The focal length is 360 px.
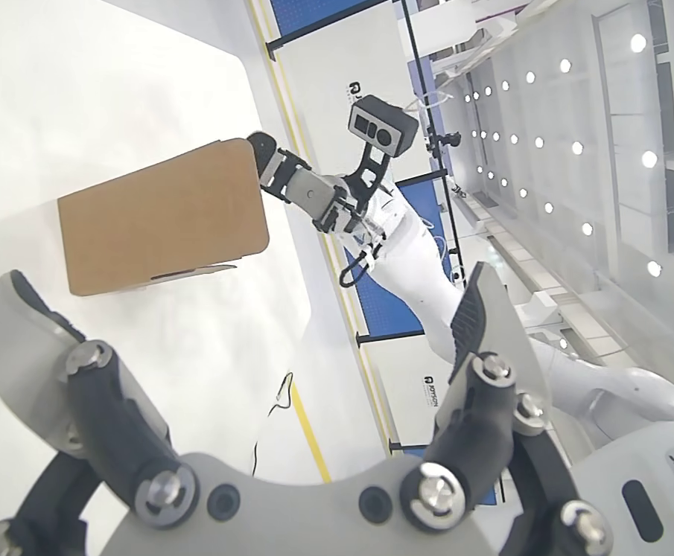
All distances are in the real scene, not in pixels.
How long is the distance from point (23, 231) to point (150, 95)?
248mm

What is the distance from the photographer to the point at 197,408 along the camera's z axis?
40.3 centimetres

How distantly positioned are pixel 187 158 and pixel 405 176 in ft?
9.687

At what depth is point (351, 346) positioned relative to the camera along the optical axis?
11.347 ft

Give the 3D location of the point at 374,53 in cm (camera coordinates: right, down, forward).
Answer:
(28.9, -168.7, 258.2)

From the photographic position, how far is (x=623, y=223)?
523.9 cm

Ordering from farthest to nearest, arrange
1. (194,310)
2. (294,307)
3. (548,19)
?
(548,19) → (294,307) → (194,310)

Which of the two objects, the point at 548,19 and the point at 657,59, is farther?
the point at 548,19

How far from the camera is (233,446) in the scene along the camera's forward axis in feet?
1.525

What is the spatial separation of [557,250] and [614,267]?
3.324 ft

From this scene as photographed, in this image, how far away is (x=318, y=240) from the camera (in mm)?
3259

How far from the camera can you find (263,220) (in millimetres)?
227

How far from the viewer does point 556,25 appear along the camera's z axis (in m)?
4.996

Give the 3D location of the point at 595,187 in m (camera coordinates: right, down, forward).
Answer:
(3.844, -1.338, 5.443)

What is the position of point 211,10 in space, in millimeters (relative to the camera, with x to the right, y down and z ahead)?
(-756, -1635, 1964)

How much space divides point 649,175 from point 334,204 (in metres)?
5.882

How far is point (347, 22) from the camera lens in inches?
99.30

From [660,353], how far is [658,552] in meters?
6.393

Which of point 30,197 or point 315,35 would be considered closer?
point 30,197

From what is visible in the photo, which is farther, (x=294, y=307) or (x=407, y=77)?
(x=407, y=77)

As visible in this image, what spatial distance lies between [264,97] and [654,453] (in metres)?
2.850

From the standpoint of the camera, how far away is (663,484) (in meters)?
0.369

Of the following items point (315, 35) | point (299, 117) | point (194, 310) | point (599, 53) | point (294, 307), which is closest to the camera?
point (194, 310)
